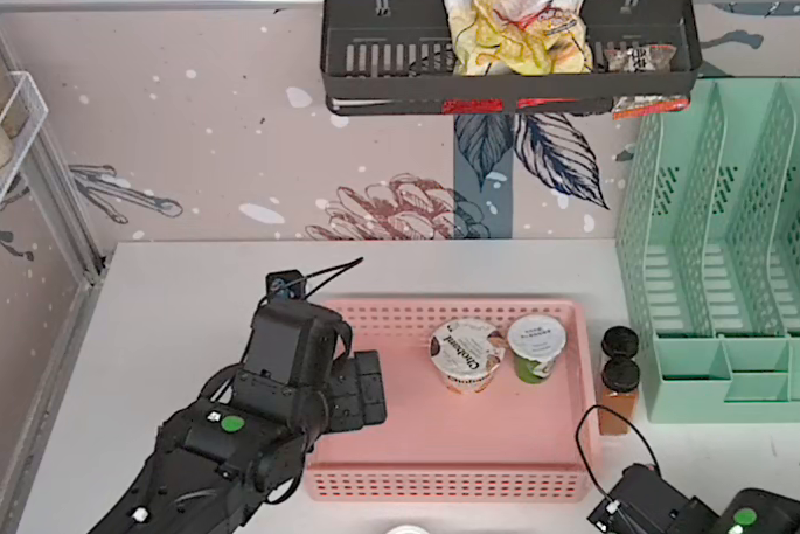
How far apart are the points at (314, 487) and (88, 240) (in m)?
0.562
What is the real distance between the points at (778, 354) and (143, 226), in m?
0.892
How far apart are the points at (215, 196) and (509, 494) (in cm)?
61.0
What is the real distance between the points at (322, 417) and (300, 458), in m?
0.080
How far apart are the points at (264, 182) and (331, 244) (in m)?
0.133
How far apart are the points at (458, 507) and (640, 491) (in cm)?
35.2
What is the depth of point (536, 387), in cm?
107.8
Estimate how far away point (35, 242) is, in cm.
115.2
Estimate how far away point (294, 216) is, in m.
1.238
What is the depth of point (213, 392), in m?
0.640
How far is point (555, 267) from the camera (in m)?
1.237
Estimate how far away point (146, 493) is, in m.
0.529
